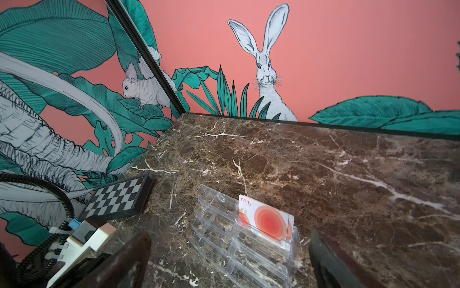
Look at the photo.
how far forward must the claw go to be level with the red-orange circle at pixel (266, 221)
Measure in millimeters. Only counting the approach direction, the red-orange circle at pixel (266, 221) is forward of the fingertip plane by 116 mm.
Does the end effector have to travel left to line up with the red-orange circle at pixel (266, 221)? Nope.
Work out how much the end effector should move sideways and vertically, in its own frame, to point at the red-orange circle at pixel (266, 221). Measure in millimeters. The in-plane displacement from the gripper axis to the red-orange circle at pixel (266, 221) amounts to 62 mm right and 121 mm down.
